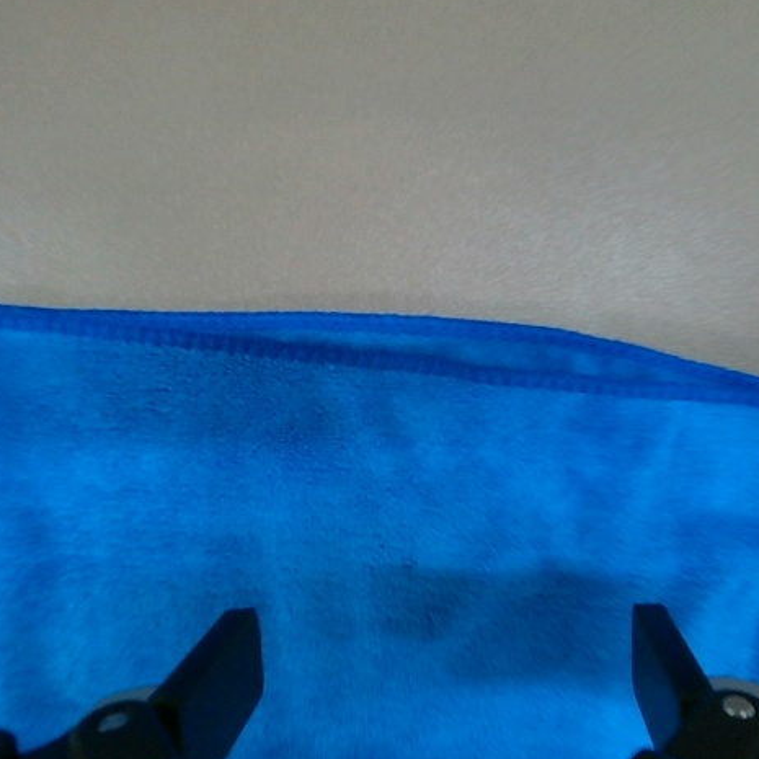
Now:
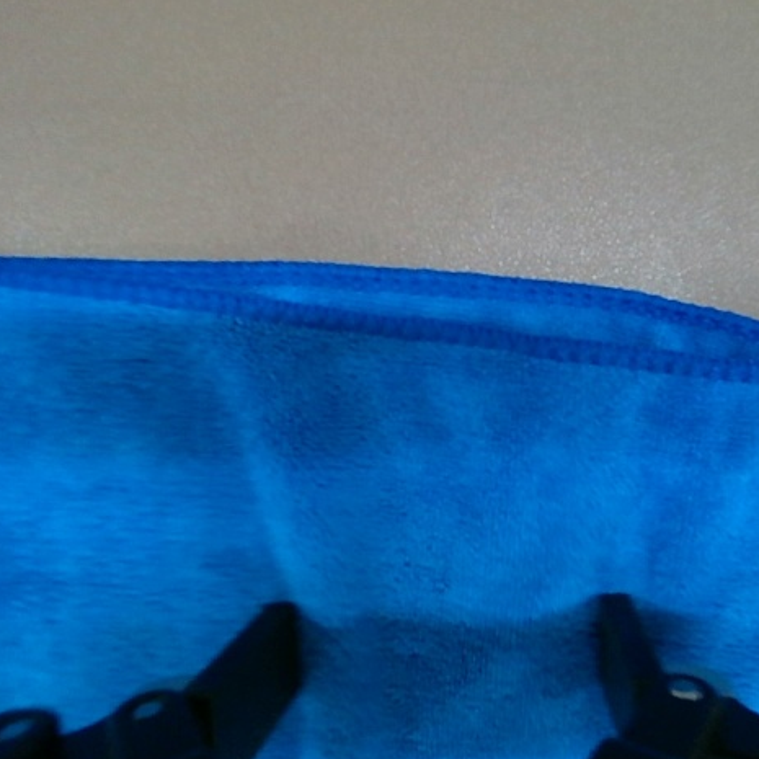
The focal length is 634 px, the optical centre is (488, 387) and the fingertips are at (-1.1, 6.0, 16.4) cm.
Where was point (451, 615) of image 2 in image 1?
[418, 585]
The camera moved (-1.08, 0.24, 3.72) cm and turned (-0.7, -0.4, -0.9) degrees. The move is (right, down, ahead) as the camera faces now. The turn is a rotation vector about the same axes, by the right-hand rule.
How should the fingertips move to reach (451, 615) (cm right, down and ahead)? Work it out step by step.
Same point in image 1: (418, 585)
Lens distortion: small
With the camera's turn undone = (418, 585) rotated by (0.7, 0.4, 0.9) degrees = (420, 575)
Parallax in y = 575 − 615 = -40 px
Pixels from centre = 575 − 387 = 188 px
Depth = (focal length × move down − pixels from centre × move ahead) / parallax = (634 × 0.24 − 188 × 3.72) / (-40) = (152.16 − 699.36) / (-40) = -547.2 / (-40) = 13.7 cm
Right of the camera = (x − centre x) × depth / focal length = (451 − 488) × 13.7 / 634 = -0.8 cm
Down from the camera = (y − centre y) × depth / focal length = (615 − 387) × 13.7 / 634 = 4.9 cm
From the fingertips = (right, down, depth) − fingertips = (-0.8, 4.9, 13.7) − (-1.1, 6.0, 16.4) = (0.3, -1.1, -2.7) cm
Between the fingers? maybe
